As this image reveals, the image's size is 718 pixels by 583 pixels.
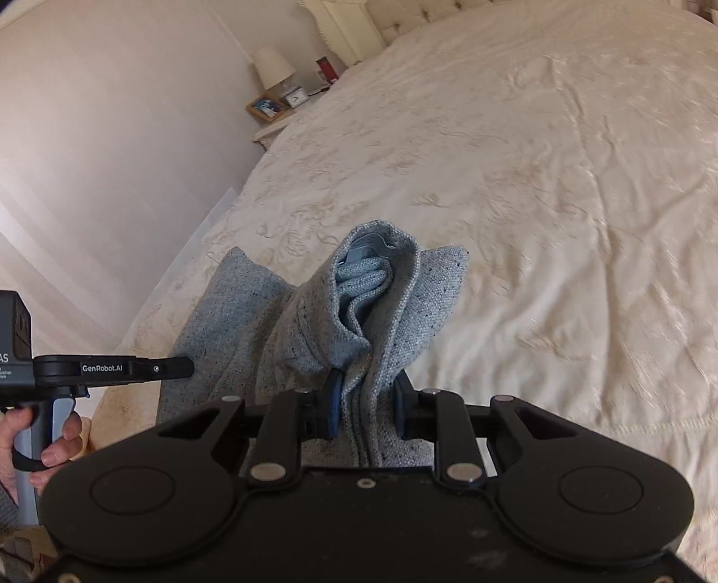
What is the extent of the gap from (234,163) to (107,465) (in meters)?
1.69

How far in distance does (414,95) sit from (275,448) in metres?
0.89

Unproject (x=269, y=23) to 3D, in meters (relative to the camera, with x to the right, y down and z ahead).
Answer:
(-0.539, -1.514, 1.317)

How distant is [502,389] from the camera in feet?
0.88

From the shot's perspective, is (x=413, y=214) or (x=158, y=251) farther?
(x=158, y=251)

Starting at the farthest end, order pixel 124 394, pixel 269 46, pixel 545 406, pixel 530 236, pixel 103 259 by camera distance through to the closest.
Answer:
1. pixel 269 46
2. pixel 103 259
3. pixel 124 394
4. pixel 530 236
5. pixel 545 406

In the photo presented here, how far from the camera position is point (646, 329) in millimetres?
224

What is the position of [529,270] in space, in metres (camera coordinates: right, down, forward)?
(0.167, -0.031, 0.319)

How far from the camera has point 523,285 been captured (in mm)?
314

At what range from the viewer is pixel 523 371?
269 mm

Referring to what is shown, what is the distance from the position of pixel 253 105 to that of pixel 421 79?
111.8 centimetres

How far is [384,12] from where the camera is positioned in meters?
1.15

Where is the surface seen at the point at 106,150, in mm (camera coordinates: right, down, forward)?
(-1017, -585, 915)

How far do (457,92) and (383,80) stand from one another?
0.38 meters

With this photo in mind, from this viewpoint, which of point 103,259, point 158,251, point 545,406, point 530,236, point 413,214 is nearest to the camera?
point 545,406

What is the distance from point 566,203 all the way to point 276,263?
445 millimetres

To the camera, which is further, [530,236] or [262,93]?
[262,93]

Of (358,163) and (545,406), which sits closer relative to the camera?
(545,406)

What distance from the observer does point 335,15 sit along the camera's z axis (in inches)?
47.15

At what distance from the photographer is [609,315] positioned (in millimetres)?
251

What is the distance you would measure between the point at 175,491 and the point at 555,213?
41.4 centimetres

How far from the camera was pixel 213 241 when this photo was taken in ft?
2.50

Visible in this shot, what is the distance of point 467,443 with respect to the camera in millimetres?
68
